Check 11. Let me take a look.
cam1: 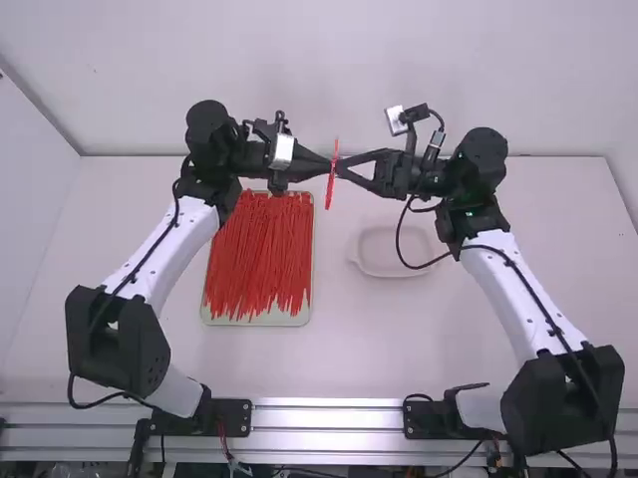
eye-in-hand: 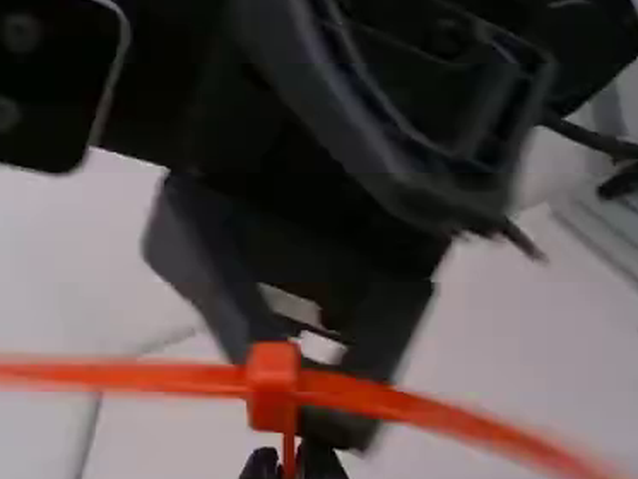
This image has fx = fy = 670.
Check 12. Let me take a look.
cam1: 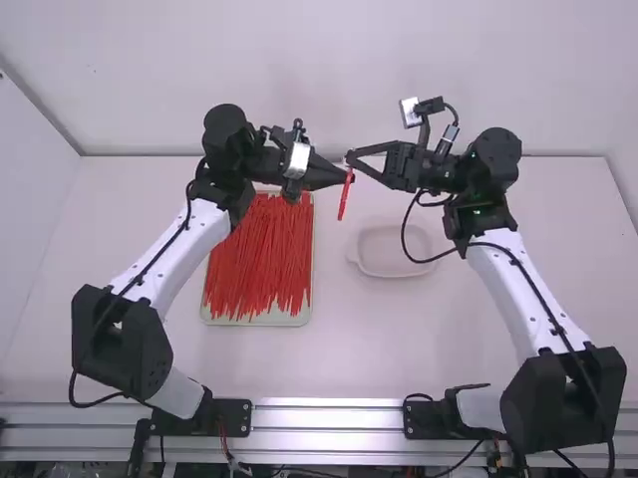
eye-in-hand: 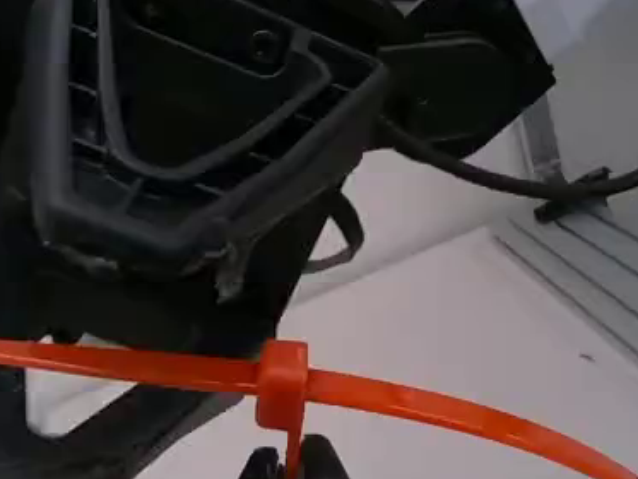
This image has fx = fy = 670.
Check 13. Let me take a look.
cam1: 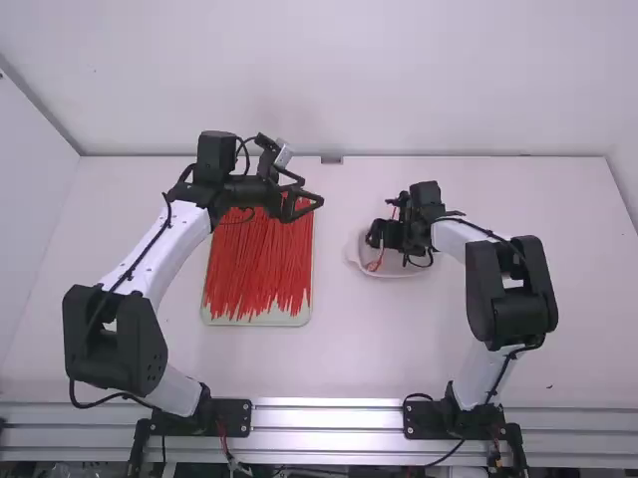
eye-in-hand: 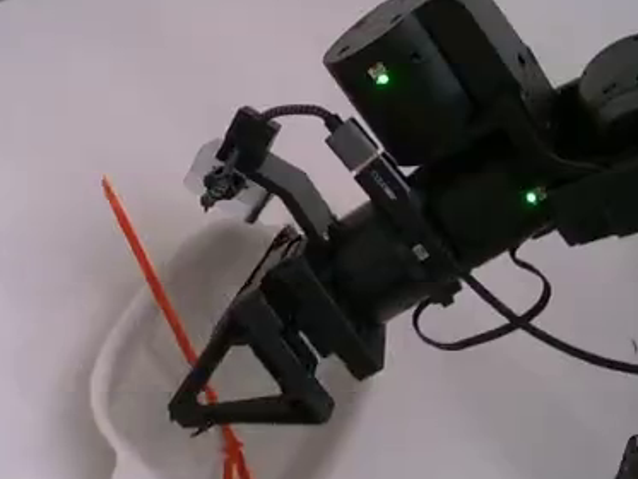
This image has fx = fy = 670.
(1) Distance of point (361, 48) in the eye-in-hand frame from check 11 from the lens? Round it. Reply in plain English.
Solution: Relative to the camera, point (361, 48) in the eye-in-hand frame from check 11 sits at a depth of 12 cm.
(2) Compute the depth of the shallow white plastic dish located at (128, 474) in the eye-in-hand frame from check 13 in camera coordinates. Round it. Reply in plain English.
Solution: The camera is separated from the shallow white plastic dish located at (128, 474) in the eye-in-hand frame from check 13 by 31 cm.
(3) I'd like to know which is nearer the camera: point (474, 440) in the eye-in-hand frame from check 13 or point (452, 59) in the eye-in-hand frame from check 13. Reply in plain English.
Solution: Between point (474, 440) in the eye-in-hand frame from check 13 and point (452, 59) in the eye-in-hand frame from check 13, the one that comes first in depth is point (452, 59) in the eye-in-hand frame from check 13.
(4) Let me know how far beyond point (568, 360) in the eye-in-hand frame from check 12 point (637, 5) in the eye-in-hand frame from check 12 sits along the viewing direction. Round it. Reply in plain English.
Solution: The front-to-back separation from point (568, 360) in the eye-in-hand frame from check 12 back to point (637, 5) in the eye-in-hand frame from check 12 is 23 cm.
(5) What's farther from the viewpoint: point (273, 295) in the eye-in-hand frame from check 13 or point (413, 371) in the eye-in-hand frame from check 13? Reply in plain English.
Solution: Of the two, point (273, 295) in the eye-in-hand frame from check 13 and point (413, 371) in the eye-in-hand frame from check 13, the farther is point (413, 371) in the eye-in-hand frame from check 13.
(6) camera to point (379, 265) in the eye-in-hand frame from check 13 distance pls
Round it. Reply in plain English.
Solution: From the lens, point (379, 265) in the eye-in-hand frame from check 13 is about 31 cm away.
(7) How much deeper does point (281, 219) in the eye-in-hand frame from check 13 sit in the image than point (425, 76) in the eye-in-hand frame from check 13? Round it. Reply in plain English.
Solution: The additional distance from the camera to point (281, 219) in the eye-in-hand frame from check 13, beyond point (425, 76) in the eye-in-hand frame from check 13, is 25 cm.
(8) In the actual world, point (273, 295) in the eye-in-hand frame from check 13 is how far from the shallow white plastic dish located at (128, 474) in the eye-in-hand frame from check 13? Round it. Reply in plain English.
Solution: Going straight from point (273, 295) in the eye-in-hand frame from check 13 to the shallow white plastic dish located at (128, 474) in the eye-in-hand frame from check 13 covers 11 cm.
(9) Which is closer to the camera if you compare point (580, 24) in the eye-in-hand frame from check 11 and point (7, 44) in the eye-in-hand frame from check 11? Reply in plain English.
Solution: Looking at point (580, 24) in the eye-in-hand frame from check 11 and point (7, 44) in the eye-in-hand frame from check 11, the camera sits closer to point (7, 44) in the eye-in-hand frame from check 11.
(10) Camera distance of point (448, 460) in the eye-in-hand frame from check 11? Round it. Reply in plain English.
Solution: The distance between the lens and point (448, 460) in the eye-in-hand frame from check 11 is 63 cm.
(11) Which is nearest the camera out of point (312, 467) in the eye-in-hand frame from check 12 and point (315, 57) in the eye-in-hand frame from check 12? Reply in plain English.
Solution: Between point (315, 57) in the eye-in-hand frame from check 12 and point (312, 467) in the eye-in-hand frame from check 12, the nearer to the camera turns out to be point (312, 467) in the eye-in-hand frame from check 12.
